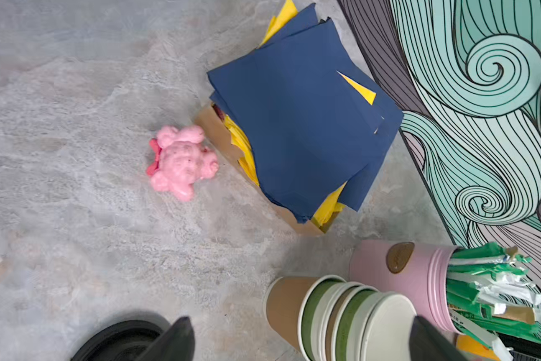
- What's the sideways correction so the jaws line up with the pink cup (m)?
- Right: 0.157 m.
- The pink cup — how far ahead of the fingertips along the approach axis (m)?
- Roughly 0.207 m.
